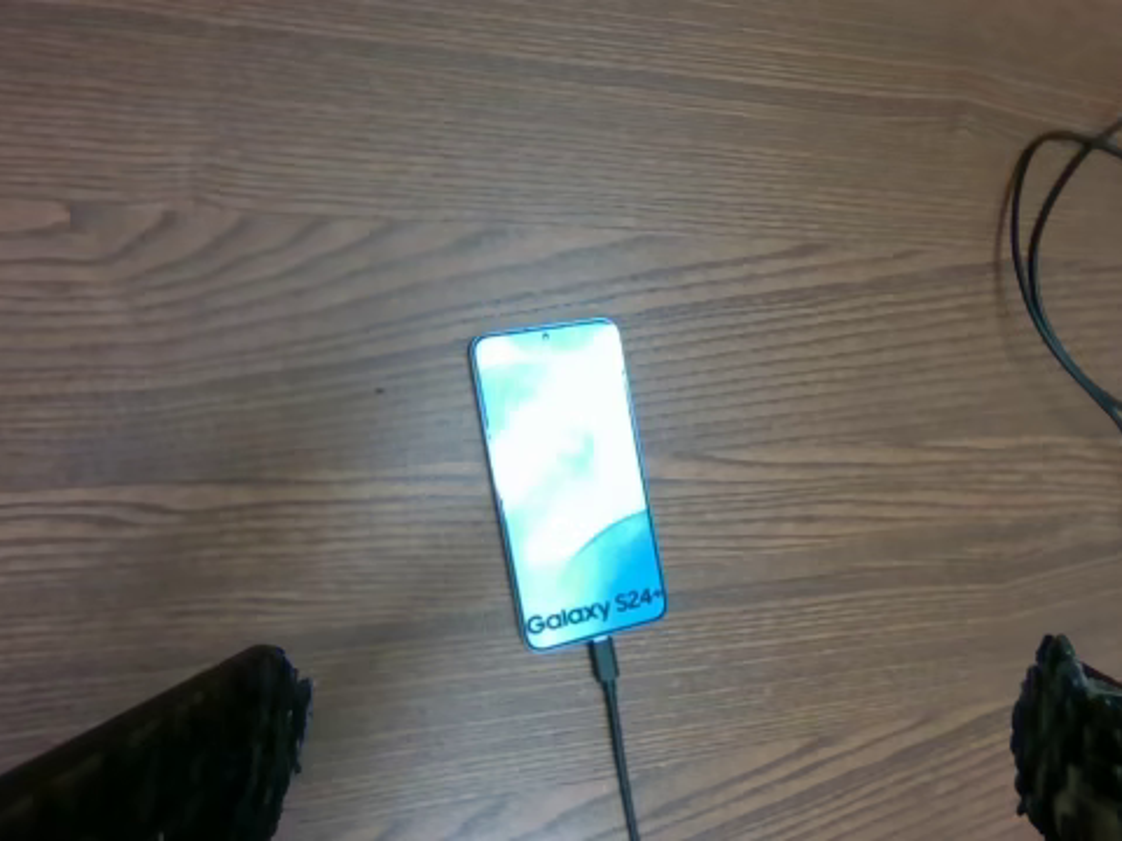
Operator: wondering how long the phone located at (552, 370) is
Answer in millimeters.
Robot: 156 millimeters
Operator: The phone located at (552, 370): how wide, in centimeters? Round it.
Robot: 7 centimeters
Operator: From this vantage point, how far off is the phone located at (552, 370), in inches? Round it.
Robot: 15 inches
